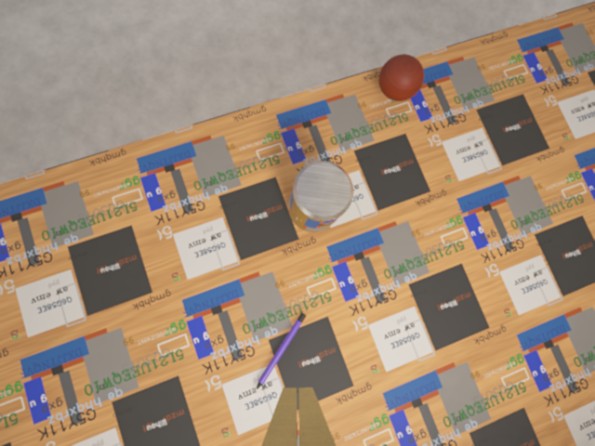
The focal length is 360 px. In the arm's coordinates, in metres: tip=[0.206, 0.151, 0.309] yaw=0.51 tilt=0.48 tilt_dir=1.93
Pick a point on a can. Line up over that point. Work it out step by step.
Can: at (320, 196)
Where the gripper would land: (277, 317)
Offset right in the image ≈ 0.051 m
Offset up in the image ≈ 0.148 m
Image right, in the arm's axes = (cos(yaw), sin(yaw)) = (cos(0.51), sin(0.51)) = (0.873, 0.488)
Image up, in the arm's axes = (-sin(yaw), cos(yaw)) = (-0.488, 0.873)
Move = offset right * image right + offset up * image up = 0.051 * (0.873, 0.488) + 0.148 * (-0.488, 0.873) = (-0.028, 0.154) m
Goal = tip + move = (0.206, 0.151) + (-0.028, 0.154) = (0.178, 0.305) m
Length of the move = sqrt((-0.028)^2 + 0.154^2) = 0.157 m
Lined up to begin with (within 0.02 m)? 0.157 >= 0.02, so no
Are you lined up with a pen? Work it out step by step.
Pen: at (281, 350)
Where the gripper would land: (277, 317)
Offset right in the image ≈ 0.005 m
Offset up in the image ≈ -0.044 m
Image right, in the arm's axes = (cos(yaw), sin(yaw)) = (cos(0.51), sin(0.51)) = (0.873, 0.488)
Image up, in the arm's axes = (-sin(yaw), cos(yaw)) = (-0.488, 0.873)
Move = offset right * image right + offset up * image up = 0.005 * (0.873, 0.488) + (-0.044) * (-0.488, 0.873) = (0.026, -0.036) m
Goal = tip + move = (0.206, 0.151) + (0.026, -0.036) = (0.232, 0.115) m
Length of the move = sqrt(0.026^2 + (-0.036)^2) = 0.044 m
Lined up (within 0.02 m)? 0.044 >= 0.02, so no
